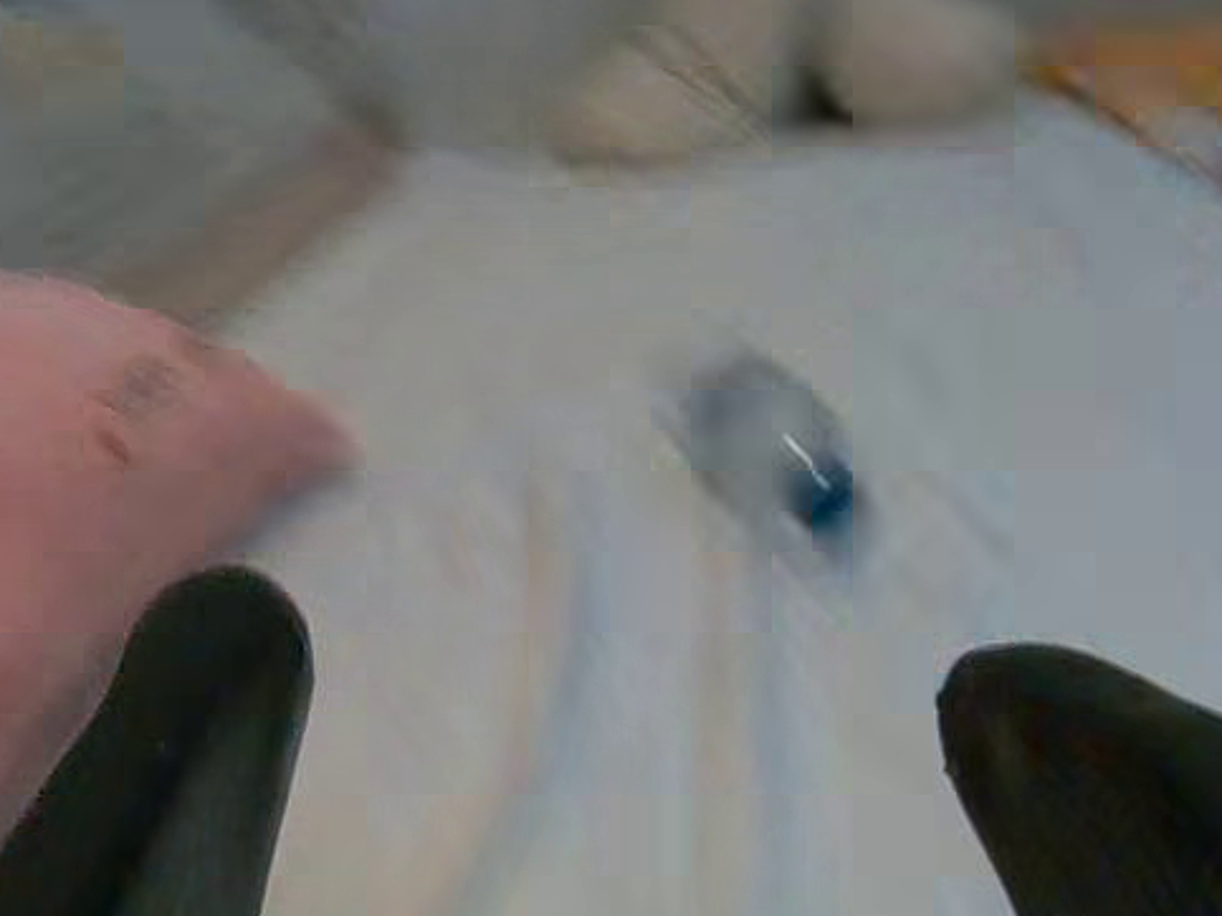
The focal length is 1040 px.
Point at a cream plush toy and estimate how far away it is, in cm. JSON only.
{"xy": [722, 59], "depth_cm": 103.7}
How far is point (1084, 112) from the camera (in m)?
1.00
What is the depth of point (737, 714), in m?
0.38
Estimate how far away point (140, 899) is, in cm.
6.4
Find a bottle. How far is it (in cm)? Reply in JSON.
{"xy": [757, 433], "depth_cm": 46.4}
